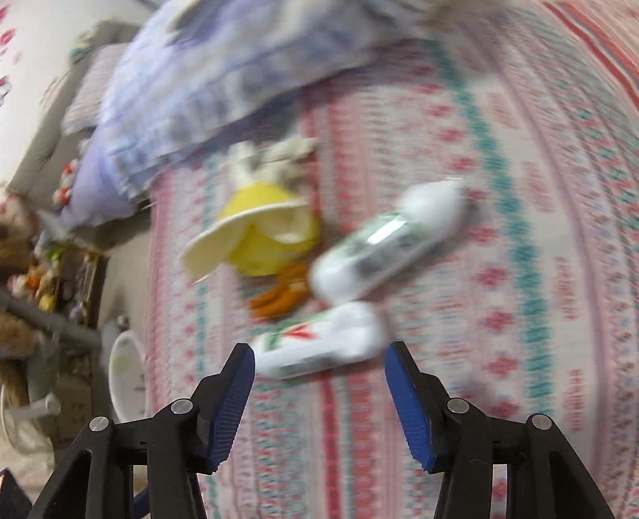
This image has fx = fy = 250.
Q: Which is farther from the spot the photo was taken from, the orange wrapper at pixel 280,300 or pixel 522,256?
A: the orange wrapper at pixel 280,300
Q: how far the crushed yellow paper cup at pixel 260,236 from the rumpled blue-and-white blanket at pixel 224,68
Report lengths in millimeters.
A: approximately 180 millimeters
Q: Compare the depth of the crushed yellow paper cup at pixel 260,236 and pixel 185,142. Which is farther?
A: pixel 185,142
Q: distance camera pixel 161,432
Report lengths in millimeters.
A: approximately 56 millimeters
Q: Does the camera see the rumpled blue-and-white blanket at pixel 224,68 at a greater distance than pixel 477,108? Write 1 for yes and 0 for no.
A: 1
